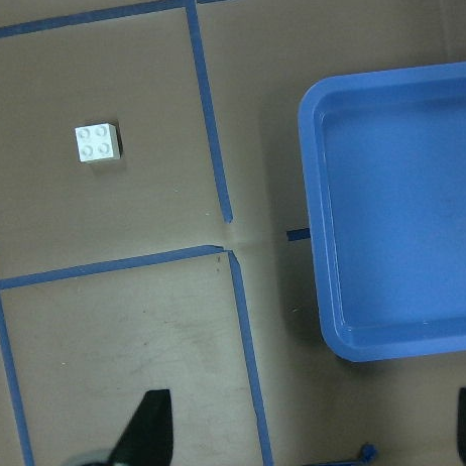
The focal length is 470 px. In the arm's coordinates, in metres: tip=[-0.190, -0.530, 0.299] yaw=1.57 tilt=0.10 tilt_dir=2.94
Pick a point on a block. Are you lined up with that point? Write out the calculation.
Block: at (97, 141)
Spot straight below the gripper: (290, 278)
Gap right in the picture ≈ -0.179 m
Gap up in the picture ≈ 0.136 m
Picture right, in the arm's axes = (cos(yaw), sin(yaw)) = (cos(1.57), sin(1.57)) = (0.001, 1.000)
Picture up, in the arm's axes = (-sin(yaw), cos(yaw)) = (-1.000, 0.001)
Move = gap right · picture right + gap up · picture up = -0.179 · (0.001, 1.000) + 0.136 · (-1.000, 0.001) = (-0.136, -0.179) m
Goal = tip + move = (-0.190, -0.530) + (-0.136, -0.179) = (-0.326, -0.709) m
Distance to move = √((-0.136)² + (-0.179)²) = 0.225 m
Lined up (within 0.02 m)? 0.225 ≥ 0.02, so no
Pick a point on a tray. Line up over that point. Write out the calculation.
Tray: at (459, 205)
Spot straight below the gripper: (290, 278)
Gap right in the picture ≈ 0.168 m
Gap up in the picture ≈ 0.069 m
Picture right, in the arm's axes = (cos(yaw), sin(yaw)) = (cos(1.57), sin(1.57)) = (0.001, 1.000)
Picture up, in the arm's axes = (-sin(yaw), cos(yaw)) = (-1.000, 0.001)
Move = gap right · picture right + gap up · picture up = 0.168 · (0.001, 1.000) + 0.069 · (-1.000, 0.001) = (-0.069, 0.168) m
Goal = tip + move = (-0.190, -0.530) + (-0.069, 0.168) = (-0.259, -0.362) m
Distance to move = √((-0.069)² + 0.168²) = 0.182 m
Lined up before moving (within 0.02 m)? 0.182 ≥ 0.02, so no
